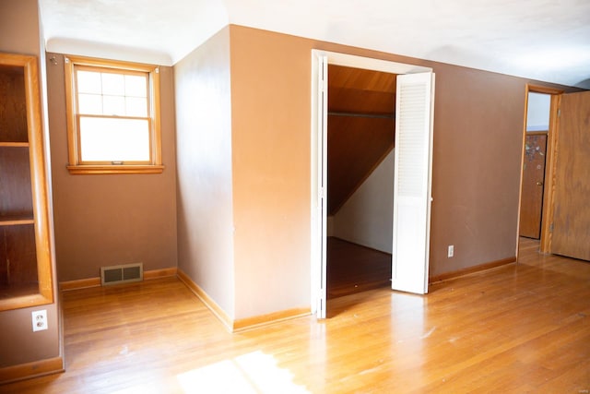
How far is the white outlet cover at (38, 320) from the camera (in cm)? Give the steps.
Opposite edges: (39, 310), (39, 331)
Physical size ≈ 12.7 cm
Apparent size = 331 − 310 = 21 px
Focal length ≈ 390 px
Depth = focal length × physical size / apparent size = 390 × 12.7 / 21 = 235.9 cm
